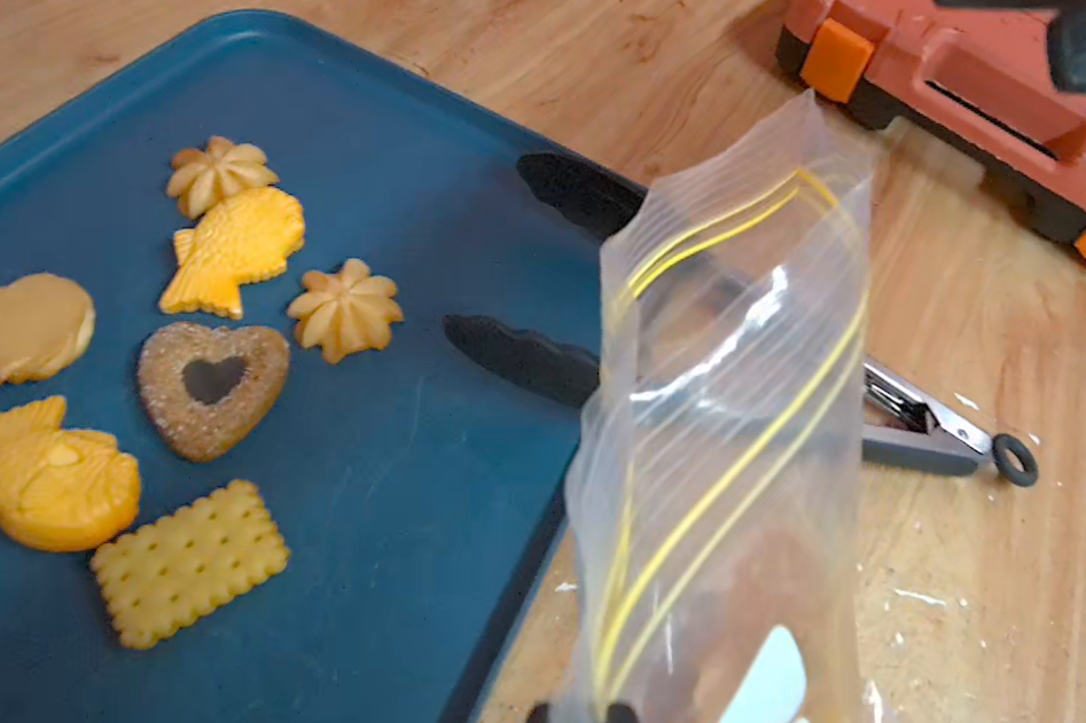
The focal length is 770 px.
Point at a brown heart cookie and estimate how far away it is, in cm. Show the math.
Pixel: (209, 374)
Edge pixels: (140, 388), (276, 397)
Size in pixels = √((276 − 140)² + (397 − 388)²) = 136 px
Physical size ≈ 4.5 cm
Distance from the camera = focal length × physical size ÷ size in pixels = 770 × 4.5 ÷ 136 = 25.5 cm
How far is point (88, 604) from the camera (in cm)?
22.8
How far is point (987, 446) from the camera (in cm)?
33.0
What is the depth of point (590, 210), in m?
0.36
